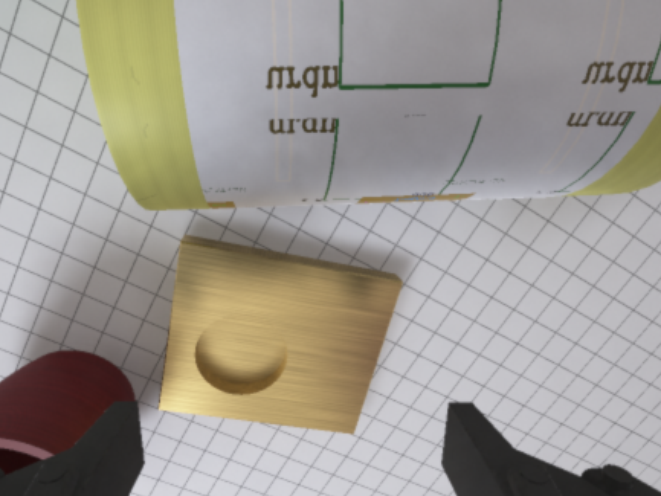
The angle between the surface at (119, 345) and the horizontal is 0 deg.
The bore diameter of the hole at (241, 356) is 3.4 centimetres.
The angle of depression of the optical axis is 71 deg.
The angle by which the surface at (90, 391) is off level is 85 deg.
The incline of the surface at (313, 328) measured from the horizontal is 0 deg.
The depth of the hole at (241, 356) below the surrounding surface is 0.7 centimetres.
